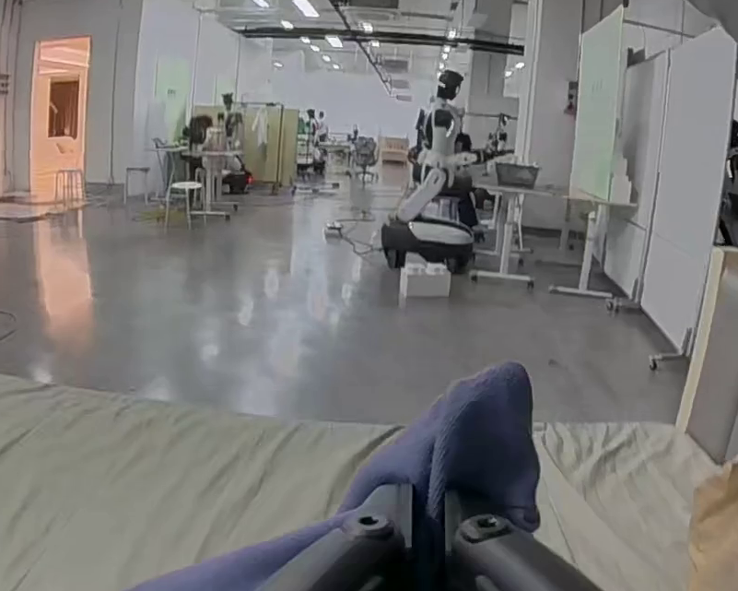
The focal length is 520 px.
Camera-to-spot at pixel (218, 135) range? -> 6.08 meters.
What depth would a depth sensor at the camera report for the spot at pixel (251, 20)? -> 6.92 meters.
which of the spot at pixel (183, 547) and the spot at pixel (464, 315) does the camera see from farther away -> The spot at pixel (464, 315).
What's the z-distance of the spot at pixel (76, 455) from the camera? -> 0.80 meters.
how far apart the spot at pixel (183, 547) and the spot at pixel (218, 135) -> 6.11 meters.
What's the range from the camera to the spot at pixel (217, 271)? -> 3.82 meters.
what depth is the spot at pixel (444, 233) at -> 3.87 meters.
